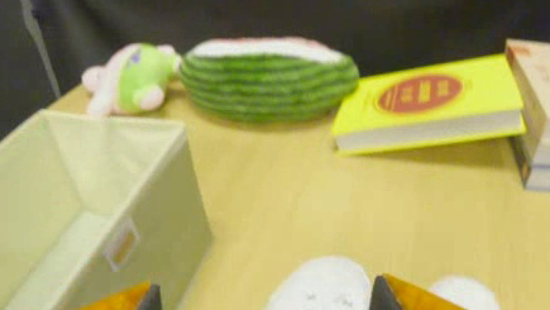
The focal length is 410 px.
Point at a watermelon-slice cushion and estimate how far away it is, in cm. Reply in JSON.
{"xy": [269, 76], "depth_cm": 59.6}
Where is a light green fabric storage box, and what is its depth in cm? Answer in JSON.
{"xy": [49, 228], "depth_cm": 44.3}
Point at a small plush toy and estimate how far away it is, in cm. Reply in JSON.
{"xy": [132, 77], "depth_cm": 68.3}
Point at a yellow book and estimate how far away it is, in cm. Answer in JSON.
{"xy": [426, 101], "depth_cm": 55.1}
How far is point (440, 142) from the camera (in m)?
0.508
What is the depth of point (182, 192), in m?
0.366
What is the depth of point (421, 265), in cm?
37.4
